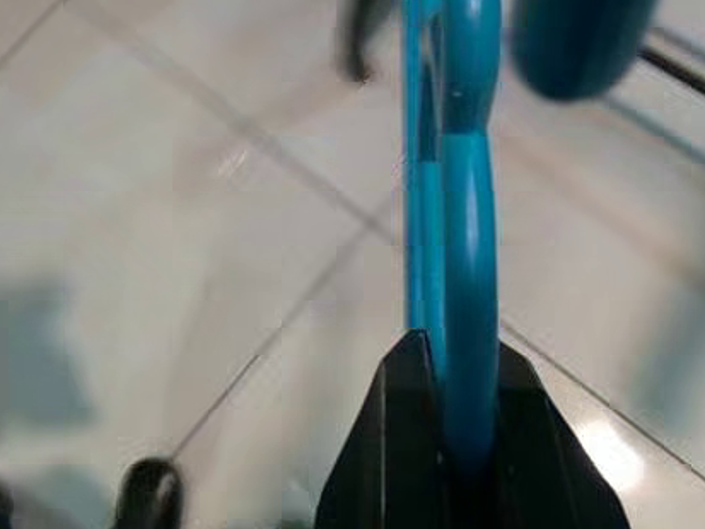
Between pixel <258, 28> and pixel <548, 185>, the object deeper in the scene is pixel <258, 28>.
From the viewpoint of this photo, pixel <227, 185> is 0.839 m away.
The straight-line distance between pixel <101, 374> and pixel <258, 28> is 0.464 m.
